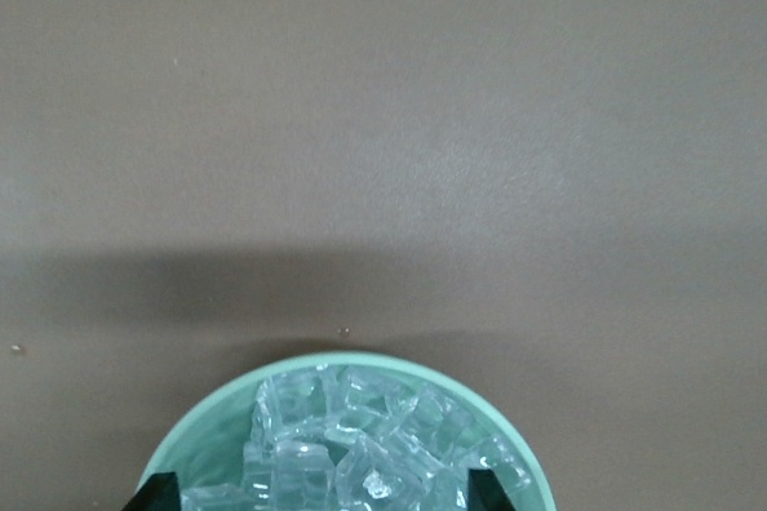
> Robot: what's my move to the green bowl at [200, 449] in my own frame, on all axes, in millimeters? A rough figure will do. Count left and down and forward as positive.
42, -9, 5
